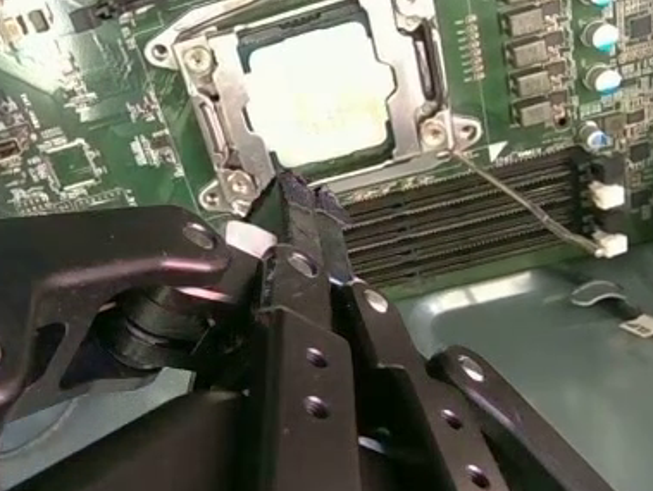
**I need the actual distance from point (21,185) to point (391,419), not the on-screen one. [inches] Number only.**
8

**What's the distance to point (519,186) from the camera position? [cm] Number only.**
26

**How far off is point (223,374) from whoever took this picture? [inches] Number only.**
4

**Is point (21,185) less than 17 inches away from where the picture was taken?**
Yes

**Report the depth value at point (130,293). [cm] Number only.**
10

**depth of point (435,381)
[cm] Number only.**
10

